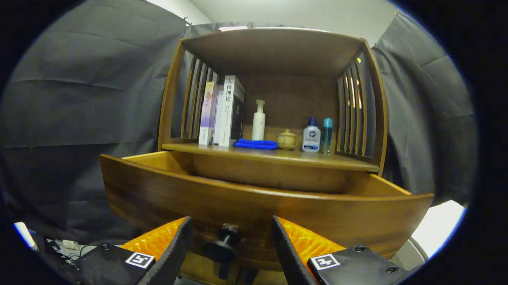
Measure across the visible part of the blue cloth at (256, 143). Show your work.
Physical size ≈ 13.3 cm
Edge pixels: (235, 142), (277, 145)
Apparent size = √((277 - 235)² + (145 - 142)²) = 42 px
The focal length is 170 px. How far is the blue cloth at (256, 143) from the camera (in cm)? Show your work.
Distance = focal length · physical size / apparent size = 170 · 13.3 / 42 = 53.8 cm
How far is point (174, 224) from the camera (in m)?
0.124
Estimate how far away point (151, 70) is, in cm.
87.3
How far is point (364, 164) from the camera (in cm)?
28.9
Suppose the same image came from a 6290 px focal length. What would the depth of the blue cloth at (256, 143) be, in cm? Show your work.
Distance = focal length · physical size / apparent size = 6290 · 13.3 / 42 = 1991.8 cm
